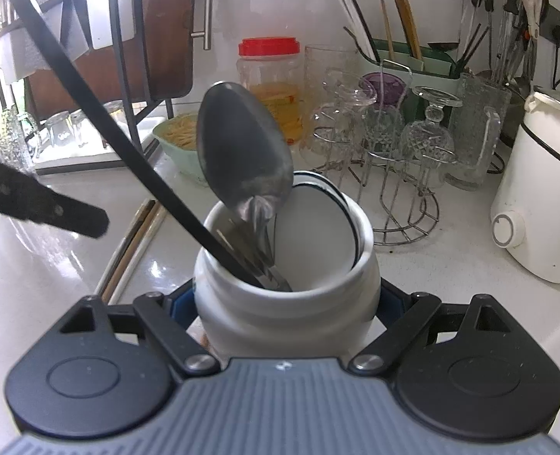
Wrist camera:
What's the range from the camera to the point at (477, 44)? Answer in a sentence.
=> In this image, the depth of the point at (477, 44) is roughly 28.8 cm.
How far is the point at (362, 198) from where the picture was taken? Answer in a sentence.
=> The point at (362, 198) is at a depth of 32.2 cm.
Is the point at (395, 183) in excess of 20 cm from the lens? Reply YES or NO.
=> YES
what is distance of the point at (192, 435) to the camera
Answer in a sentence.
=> The point at (192, 435) is at a depth of 3.6 cm.
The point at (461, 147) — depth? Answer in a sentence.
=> The point at (461, 147) has a depth from the camera of 28.1 cm.
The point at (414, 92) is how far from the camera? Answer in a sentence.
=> Along the camera's viewing axis, the point at (414, 92) is 25.7 cm out.
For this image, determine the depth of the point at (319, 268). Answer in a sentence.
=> The distance from the camera to the point at (319, 268) is 10.1 cm.
